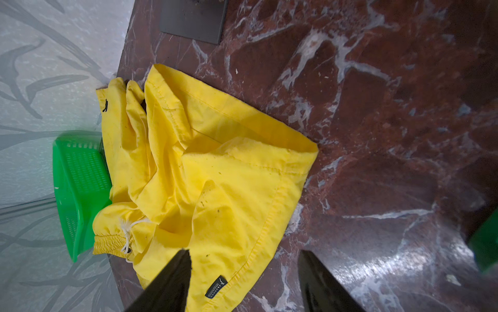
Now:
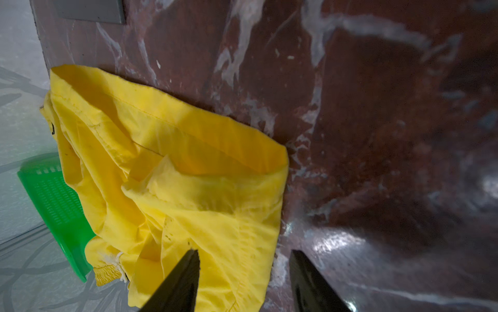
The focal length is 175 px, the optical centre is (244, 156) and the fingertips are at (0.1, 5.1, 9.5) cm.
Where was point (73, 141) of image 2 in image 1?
[148, 116]
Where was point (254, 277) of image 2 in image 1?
[274, 230]
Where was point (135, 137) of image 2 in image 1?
[194, 125]
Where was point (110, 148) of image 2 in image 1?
[178, 127]
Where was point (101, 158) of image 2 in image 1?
[161, 134]
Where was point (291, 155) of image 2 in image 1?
[318, 131]
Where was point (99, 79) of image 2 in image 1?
[179, 79]
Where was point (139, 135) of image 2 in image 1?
[201, 123]
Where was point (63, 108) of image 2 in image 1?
[149, 92]
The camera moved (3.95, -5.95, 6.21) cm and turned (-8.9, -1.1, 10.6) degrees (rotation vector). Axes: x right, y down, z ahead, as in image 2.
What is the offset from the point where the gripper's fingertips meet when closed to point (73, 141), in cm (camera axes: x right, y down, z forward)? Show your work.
Same point in image 1: (148, 116)
Lens distortion: small
With the camera's turn undone = (148, 116) rotated by (8.9, 1.1, -10.6) degrees = (140, 106)
Disparity in x = 140 - 73 = 67 px
Pixels from centre = 140 - 244 = -104 px
Depth = (focal length * move right - pixels from centre * move ahead) / disparity = (175 * 3.95 - (-104) * 6.21) / 67 = (691.25 - (-645.84)) / 67 = 1337.09 / 67 = 20.0 cm
Right of the camera = (x - centre x) * depth / focal length = (73 - 244) * 20.0 / 175 = -19.5 cm
Down from the camera = (y - centre y) * depth / focal length = (141 - 156) * 20.0 / 175 = -1.7 cm
Offset = (right, down, depth) - fingertips = (-19.5, -1.7, 20.0) - (0.1, 5.1, 9.5) = (-19.6, -6.8, 10.5) cm
Would closing now pinch that exact spot? no
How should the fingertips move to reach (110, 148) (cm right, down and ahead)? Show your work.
Same point in image 1: (178, 127)
Lens distortion: small
With the camera's turn undone = (178, 127) rotated by (8.9, 1.1, -10.6) degrees = (173, 112)
Disparity in x = 173 - 110 = 63 px
Pixels from centre = 173 - 244 = -71 px
Depth = (focal length * move right - pixels from centre * move ahead) / disparity = (175 * 3.95 - (-71) * 6.21) / 63 = (691.25 - (-440.91)) / 63 = 1132.16 / 63 = 18.0 cm
Right of the camera = (x - centre x) * depth / focal length = (110 - 244) * 18.0 / 175 = -13.8 cm
Down from the camera = (y - centre y) * depth / focal length = (148 - 156) * 18.0 / 175 = -0.8 cm
Offset = (right, down, depth) - fingertips = (-13.8, -0.8, 18.0) - (0.1, 5.1, 9.5) = (-13.9, -5.9, 8.5) cm
Would closing now pinch that exact spot? no
